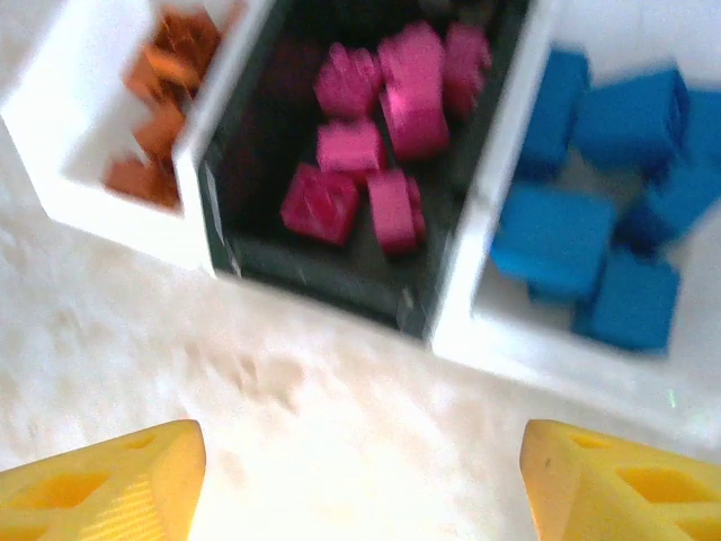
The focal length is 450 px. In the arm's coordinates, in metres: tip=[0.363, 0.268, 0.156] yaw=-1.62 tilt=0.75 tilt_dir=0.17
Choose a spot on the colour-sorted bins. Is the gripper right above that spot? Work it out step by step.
Colour-sorted bins: at (461, 287)
Spot straight below the gripper: (417, 418)
Error right in the picture ≈ 0.024 m
Error up in the picture ≈ 0.052 m
Picture right, in the arm's axes = (cos(yaw), sin(yaw)) = (cos(-1.62), sin(-1.62)) = (-0.049, -0.999)
Picture up, in the arm's axes = (-sin(yaw), cos(yaw)) = (0.999, -0.049)
Move = error right · picture right + error up · picture up = 0.024 · (-0.049, -0.999) + 0.052 · (0.999, -0.049) = (0.051, -0.027) m
Goal = tip + move = (0.363, 0.268) + (0.051, -0.027) = (0.414, 0.241) m
Distance to move = √(0.051² + (-0.027)²) = 0.058 m
Lined up (within 0.02 m)? 0.058 ≥ 0.02, so no
